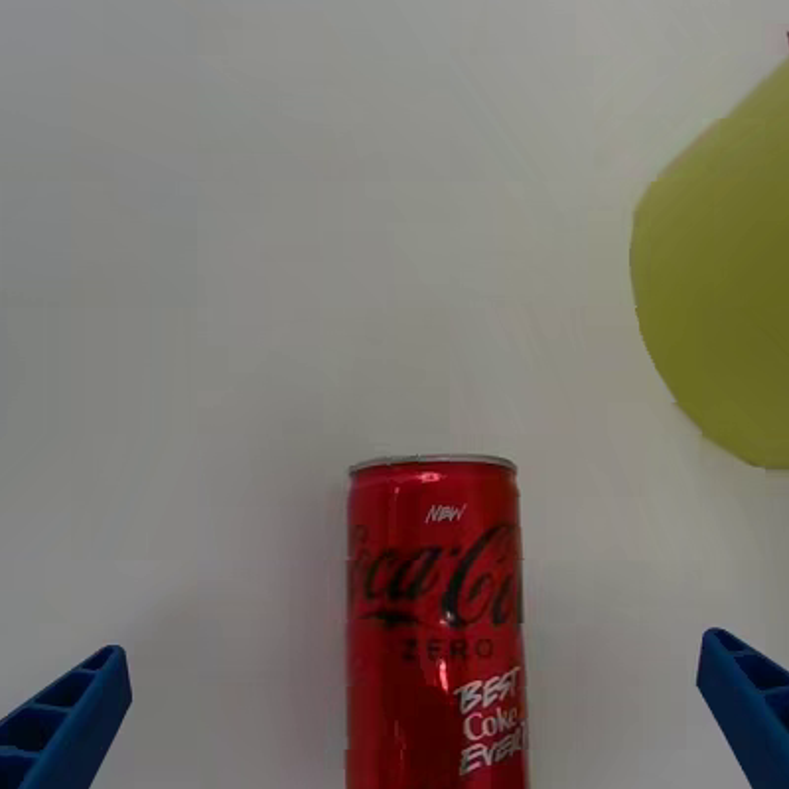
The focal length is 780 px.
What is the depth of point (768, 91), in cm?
27.3
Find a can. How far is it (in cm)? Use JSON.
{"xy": [436, 685], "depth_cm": 20.2}
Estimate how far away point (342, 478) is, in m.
0.256
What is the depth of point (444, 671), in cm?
20.2
